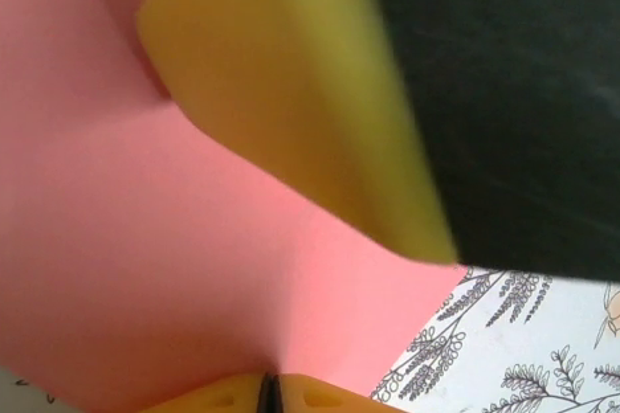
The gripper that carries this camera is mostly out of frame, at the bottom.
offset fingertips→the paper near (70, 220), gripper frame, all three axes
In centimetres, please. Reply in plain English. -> Travel 2.8 centimeters to the left, 3.9 centimeters up and 0.6 centimeters back.
